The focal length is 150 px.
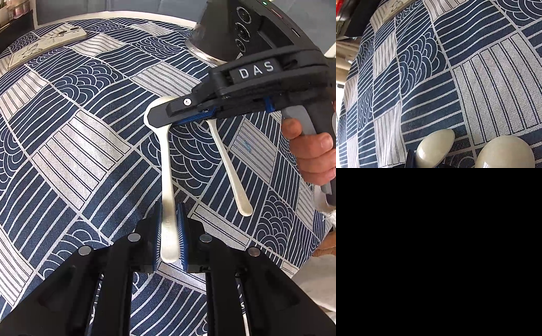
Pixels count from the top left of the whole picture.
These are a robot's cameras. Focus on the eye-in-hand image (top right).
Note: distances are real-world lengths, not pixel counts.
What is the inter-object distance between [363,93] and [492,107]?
9.69 inches

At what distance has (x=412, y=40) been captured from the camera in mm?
203

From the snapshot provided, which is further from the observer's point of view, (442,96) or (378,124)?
(378,124)

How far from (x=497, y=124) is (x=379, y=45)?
0.266 m

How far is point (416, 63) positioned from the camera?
179mm

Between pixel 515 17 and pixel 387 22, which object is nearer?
pixel 515 17

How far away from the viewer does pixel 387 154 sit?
0.543 feet

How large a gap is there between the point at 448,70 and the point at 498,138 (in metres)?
0.079

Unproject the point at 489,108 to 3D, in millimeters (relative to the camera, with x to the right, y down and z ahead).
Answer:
(38, 17, 106)

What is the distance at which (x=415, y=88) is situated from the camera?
0.165m

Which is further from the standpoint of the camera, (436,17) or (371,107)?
(371,107)

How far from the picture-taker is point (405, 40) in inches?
8.42

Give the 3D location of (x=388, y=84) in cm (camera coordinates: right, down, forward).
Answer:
(-7.2, -0.1, 20.8)

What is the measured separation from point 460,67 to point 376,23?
29.4cm

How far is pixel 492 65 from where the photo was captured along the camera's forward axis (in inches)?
4.55

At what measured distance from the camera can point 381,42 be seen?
10.91 inches

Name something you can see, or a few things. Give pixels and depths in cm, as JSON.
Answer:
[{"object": "smaller spoon", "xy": [433, 150], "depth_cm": 9.7}]

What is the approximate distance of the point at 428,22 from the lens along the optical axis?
0.627 ft
